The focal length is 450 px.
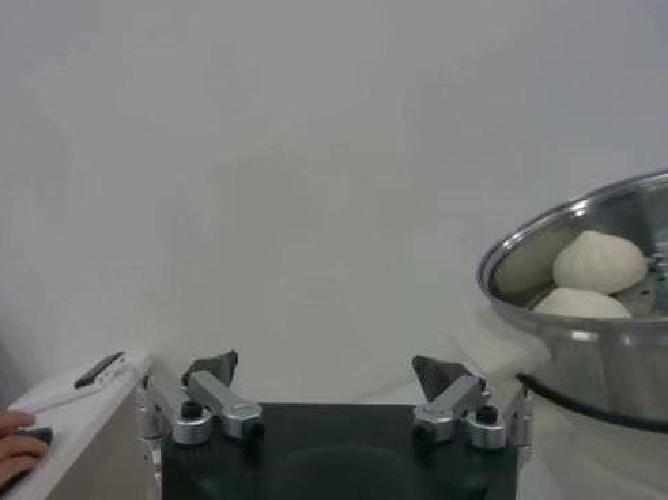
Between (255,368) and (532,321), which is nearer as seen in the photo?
(532,321)

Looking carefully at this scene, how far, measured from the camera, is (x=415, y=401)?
2.103 ft

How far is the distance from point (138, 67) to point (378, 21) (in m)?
0.34

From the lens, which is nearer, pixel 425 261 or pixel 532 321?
pixel 532 321

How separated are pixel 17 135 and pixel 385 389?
2.199 feet

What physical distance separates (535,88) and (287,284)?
431 mm

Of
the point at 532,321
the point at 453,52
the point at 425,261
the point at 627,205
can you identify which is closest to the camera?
the point at 532,321

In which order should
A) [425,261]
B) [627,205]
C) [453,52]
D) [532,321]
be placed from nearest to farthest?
[532,321] < [627,205] < [453,52] < [425,261]

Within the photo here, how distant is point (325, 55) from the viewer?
599 mm

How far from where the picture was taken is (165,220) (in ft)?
2.14

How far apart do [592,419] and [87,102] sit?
2.264 ft

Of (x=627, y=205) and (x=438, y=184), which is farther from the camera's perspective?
(x=438, y=184)

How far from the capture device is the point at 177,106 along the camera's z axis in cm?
61.8

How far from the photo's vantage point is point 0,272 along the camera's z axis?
66.9 cm

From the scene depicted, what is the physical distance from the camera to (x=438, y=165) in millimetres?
628

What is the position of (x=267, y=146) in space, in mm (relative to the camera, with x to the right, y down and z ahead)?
(-95, -146, 627)

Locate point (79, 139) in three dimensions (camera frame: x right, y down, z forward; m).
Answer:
(-0.371, -0.161, 0.628)

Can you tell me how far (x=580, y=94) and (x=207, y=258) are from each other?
0.56 metres

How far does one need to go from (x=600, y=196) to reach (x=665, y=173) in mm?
56

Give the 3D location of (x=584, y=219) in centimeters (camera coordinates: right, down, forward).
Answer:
(25.6, -3.1, 47.1)

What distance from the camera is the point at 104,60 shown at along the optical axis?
0.60 metres

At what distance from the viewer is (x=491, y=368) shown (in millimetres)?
318

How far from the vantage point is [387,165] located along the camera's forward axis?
0.63m
